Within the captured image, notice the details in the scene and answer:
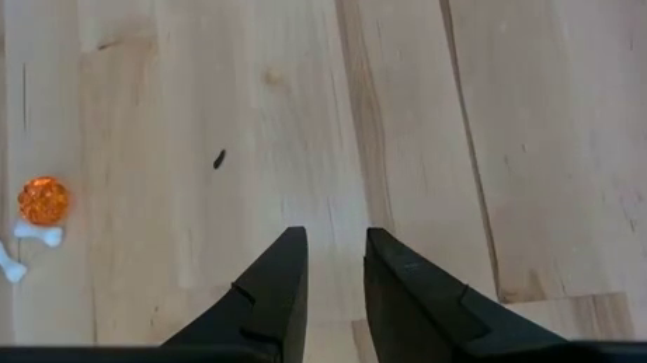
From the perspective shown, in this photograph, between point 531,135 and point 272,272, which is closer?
point 272,272

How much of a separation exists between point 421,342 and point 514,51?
0.151m

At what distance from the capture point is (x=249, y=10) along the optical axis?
0.687 ft

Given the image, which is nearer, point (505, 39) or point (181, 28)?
point (505, 39)

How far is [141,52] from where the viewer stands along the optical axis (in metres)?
0.217

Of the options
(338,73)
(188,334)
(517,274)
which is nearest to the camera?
(188,334)

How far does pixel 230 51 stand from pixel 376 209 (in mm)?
99

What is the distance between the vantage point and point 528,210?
17.8 centimetres

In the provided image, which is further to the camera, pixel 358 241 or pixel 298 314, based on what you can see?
pixel 358 241

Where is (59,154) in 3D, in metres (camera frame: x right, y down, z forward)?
(-0.131, -0.013, 0.219)

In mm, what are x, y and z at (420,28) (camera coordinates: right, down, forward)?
(41, -65, 194)

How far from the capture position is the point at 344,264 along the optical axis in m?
0.188

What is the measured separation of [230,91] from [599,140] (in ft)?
0.498

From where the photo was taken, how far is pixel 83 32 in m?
0.224

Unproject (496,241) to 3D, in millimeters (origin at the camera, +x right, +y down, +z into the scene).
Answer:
(66, 23, 179)

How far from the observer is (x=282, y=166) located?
0.198 metres

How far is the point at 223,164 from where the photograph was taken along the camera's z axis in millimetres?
203

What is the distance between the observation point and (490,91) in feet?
0.611

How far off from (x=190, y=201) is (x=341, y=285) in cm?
7.7

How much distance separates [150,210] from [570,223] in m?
0.175

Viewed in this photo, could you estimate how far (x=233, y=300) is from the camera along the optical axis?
0.227 ft

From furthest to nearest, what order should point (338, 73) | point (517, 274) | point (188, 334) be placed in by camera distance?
point (338, 73) → point (517, 274) → point (188, 334)
